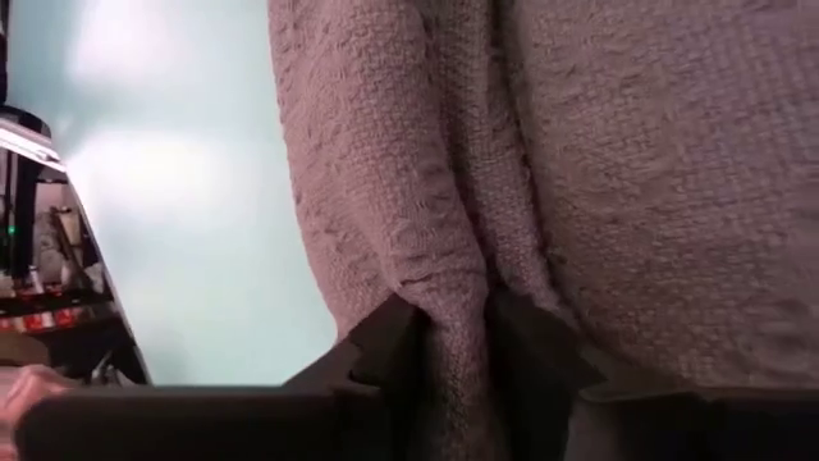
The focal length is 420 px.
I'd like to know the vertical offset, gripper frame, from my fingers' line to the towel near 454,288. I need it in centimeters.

1.2 centimetres up.

